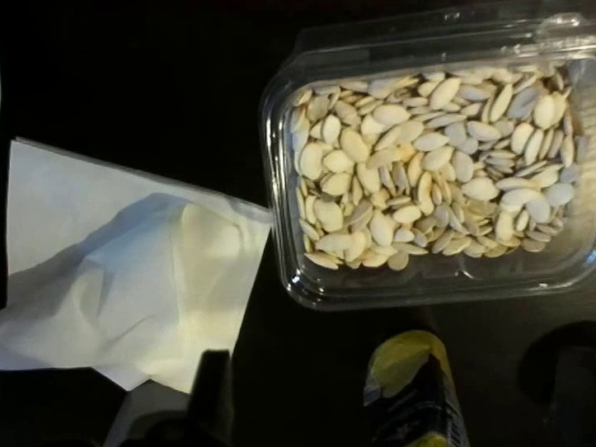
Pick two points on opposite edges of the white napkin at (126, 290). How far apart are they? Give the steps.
Real size ≈ 16.6 cm
Endpoints: (8, 258), (241, 321)
Size in pixels = sqrt((241 - 8)^2 + (321 - 258)^2) = 241 px
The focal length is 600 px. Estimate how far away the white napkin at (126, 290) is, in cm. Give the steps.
Depth = focal length * real size / size in pixels = 600 * 16.6 / 241 = 41.3 cm
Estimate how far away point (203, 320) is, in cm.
42.6
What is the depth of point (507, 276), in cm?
35.1
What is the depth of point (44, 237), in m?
0.408
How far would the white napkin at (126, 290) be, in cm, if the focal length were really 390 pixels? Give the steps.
Depth = focal length * real size / size in pixels = 390 * 16.6 / 241 = 26.9 cm
